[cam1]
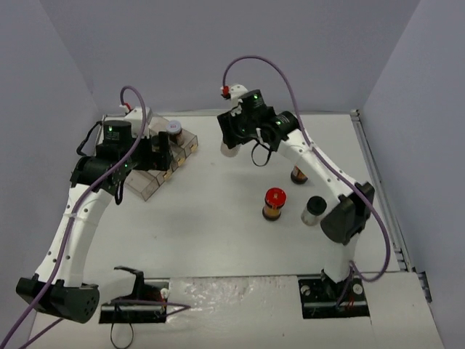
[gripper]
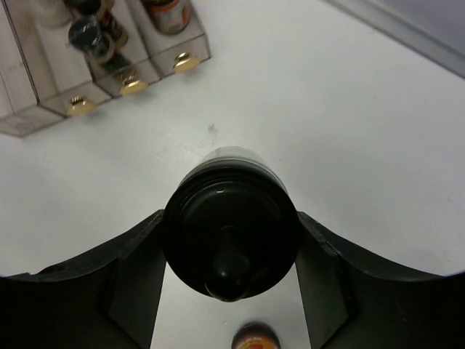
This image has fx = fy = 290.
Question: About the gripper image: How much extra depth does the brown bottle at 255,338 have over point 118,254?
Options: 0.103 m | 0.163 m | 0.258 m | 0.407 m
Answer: 0.258 m

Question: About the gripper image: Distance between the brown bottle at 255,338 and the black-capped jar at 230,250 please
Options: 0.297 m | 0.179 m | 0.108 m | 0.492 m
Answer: 0.297 m

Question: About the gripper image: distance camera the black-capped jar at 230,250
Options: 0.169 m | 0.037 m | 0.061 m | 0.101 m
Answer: 0.101 m

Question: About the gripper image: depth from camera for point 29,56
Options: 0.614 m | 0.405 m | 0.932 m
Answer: 0.405 m

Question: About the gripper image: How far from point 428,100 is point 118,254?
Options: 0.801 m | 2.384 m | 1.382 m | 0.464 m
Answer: 0.464 m

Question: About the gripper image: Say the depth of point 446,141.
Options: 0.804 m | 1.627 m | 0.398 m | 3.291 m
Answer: 0.398 m

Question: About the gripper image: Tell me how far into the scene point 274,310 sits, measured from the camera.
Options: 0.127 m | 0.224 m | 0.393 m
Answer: 0.393 m

